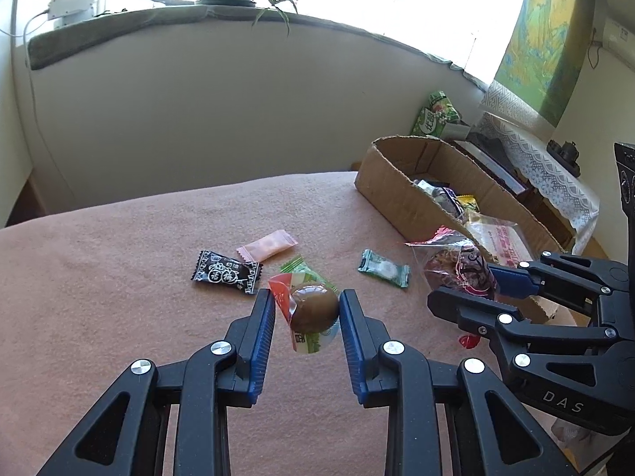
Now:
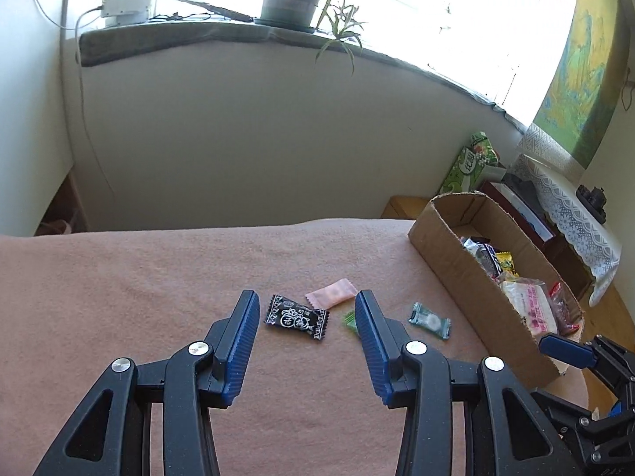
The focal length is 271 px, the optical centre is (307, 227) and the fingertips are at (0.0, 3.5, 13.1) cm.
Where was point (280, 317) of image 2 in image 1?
[208, 272]
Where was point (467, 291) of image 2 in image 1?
[424, 234]
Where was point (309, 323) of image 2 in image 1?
[238, 277]
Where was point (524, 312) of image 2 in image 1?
[494, 251]
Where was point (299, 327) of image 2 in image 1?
[227, 281]
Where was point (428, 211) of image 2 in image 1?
[371, 153]
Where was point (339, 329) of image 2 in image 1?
[274, 281]
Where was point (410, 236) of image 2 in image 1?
[357, 184]
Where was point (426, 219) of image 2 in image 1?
[369, 162]
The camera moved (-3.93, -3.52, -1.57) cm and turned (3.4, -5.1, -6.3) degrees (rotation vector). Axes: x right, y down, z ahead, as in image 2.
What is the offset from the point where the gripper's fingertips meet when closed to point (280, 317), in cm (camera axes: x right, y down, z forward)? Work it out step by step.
In image 1: (208, 272)
Lens distortion: too large to triangulate
Estimated depth ~ 21.1 cm
Right of the camera ~ -2.2 cm
Down from the camera ~ 7.3 cm
From the fingertips = (right, down, depth) - fingertips = (-2.2, 7.3, 21.1) - (0.0, 3.5, 13.1) = (-2.2, 3.8, 8.0) cm
Would closing now pinch that exact spot? no
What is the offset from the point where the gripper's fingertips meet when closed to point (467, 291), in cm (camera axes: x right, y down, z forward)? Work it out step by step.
In image 1: (424, 234)
Lens distortion: too large to triangulate
Estimated depth ~ 24.5 cm
Right of the camera ~ 16.9 cm
Down from the camera ~ 6.8 cm
From the fingertips = (right, down, depth) - fingertips = (16.9, 6.8, 24.5) - (0.0, 3.5, 13.1) = (16.9, 3.3, 11.4) cm
Would closing now pinch that exact spot? no
